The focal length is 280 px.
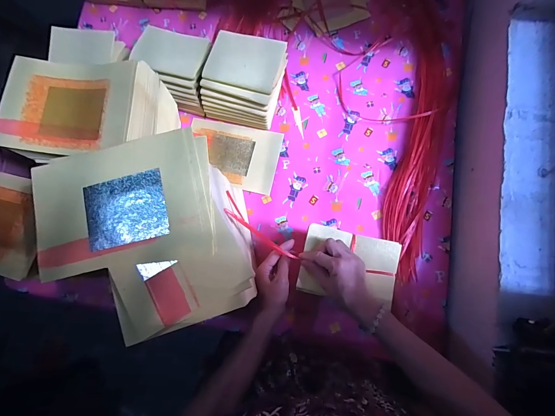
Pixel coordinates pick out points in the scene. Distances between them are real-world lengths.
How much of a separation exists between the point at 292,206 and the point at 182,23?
0.554 meters

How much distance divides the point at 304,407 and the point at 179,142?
1.144ft

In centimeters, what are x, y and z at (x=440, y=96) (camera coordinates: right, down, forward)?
(36.7, -25.0, 63.4)

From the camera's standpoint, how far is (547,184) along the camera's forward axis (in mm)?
481

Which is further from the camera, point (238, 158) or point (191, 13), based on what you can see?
point (191, 13)

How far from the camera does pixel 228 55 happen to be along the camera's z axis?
23.35 inches

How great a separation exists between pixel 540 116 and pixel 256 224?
0.566 metres

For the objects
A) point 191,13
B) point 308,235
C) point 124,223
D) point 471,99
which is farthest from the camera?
point 191,13

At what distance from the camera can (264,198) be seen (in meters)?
0.646

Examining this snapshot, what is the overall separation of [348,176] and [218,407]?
0.492m

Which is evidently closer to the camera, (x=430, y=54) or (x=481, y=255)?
(x=481, y=255)

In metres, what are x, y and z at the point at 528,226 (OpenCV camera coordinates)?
(0.419, 0.031, 0.470)

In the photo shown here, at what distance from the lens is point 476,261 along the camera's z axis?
52.6 cm

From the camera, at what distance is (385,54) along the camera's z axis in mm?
682

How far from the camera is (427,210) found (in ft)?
2.005

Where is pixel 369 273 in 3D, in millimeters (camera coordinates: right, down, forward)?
(159, 112, 487)

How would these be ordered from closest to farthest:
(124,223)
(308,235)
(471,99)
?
(124,223)
(308,235)
(471,99)

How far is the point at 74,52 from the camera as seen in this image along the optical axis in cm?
60.8

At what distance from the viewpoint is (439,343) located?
0.577 m

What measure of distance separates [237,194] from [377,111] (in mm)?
382

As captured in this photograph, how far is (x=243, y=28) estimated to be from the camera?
0.708m

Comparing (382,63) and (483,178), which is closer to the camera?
(483,178)

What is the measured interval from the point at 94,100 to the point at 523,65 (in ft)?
2.495
